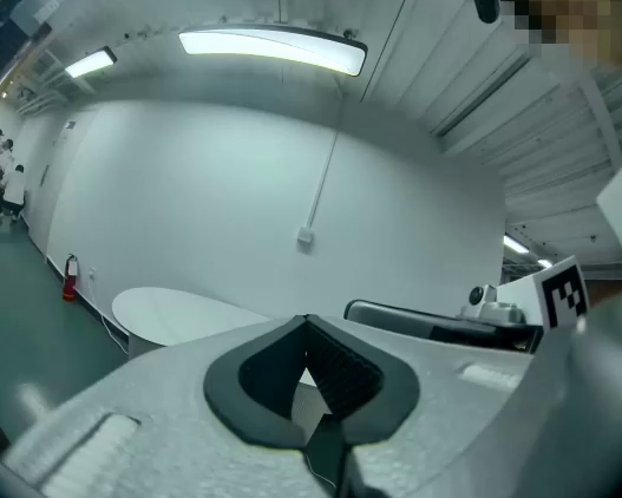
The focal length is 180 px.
From the lens, point (221,228) is about 111 cm away.
From the viewpoint of this photo, the table located at (176,313) is 73 cm away.
The camera sees point (325,236) at a depth of 116 cm.
